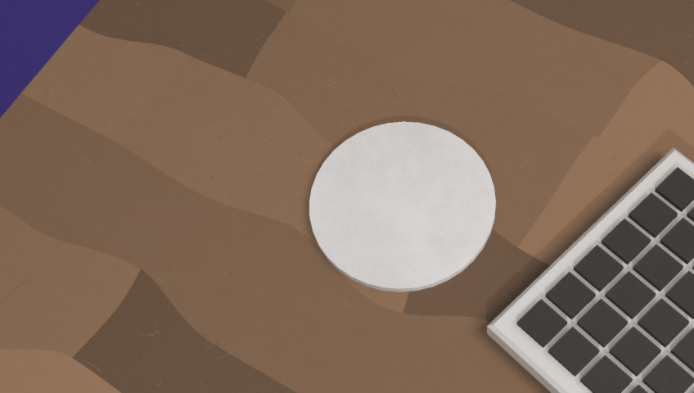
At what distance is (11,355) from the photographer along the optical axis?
0.553 m

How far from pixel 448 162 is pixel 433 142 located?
0.014 m

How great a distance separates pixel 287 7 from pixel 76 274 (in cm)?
18.7

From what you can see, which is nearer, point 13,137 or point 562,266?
point 562,266

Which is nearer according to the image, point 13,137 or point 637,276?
point 637,276

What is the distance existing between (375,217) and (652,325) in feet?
0.466

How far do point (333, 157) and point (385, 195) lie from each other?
3.5 centimetres

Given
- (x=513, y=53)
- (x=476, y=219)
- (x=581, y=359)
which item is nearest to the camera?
(x=581, y=359)

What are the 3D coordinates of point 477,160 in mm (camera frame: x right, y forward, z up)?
(65, 570, 18)

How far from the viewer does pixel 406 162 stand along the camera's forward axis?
574 millimetres

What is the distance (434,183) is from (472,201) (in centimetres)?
2.1

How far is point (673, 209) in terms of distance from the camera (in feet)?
1.760

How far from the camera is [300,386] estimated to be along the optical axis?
0.530 m

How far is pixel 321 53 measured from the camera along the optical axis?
615 mm

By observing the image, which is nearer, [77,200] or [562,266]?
[562,266]

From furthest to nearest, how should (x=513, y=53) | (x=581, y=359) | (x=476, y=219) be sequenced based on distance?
1. (x=513, y=53)
2. (x=476, y=219)
3. (x=581, y=359)

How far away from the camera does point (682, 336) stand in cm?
50.8

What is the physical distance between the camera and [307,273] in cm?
55.6

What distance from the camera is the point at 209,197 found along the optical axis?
1.907 feet

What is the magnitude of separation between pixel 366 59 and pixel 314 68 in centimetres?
2.8

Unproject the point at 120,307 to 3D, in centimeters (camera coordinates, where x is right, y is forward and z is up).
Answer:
(-11.1, 55.8, -5.4)

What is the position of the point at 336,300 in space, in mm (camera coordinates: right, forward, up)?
(-5, 548, -50)

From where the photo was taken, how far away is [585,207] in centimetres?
55.7
